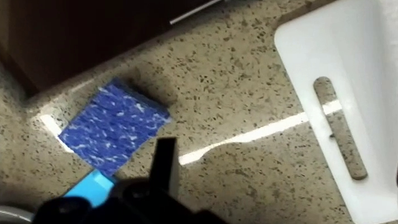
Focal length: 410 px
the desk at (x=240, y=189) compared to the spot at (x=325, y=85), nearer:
The spot at (x=325, y=85)
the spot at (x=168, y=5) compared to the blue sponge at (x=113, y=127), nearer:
The blue sponge at (x=113, y=127)
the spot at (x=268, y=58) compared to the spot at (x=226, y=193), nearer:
The spot at (x=268, y=58)
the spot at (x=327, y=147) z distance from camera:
0.399 m
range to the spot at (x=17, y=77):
0.442 m
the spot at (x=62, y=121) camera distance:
0.432 m
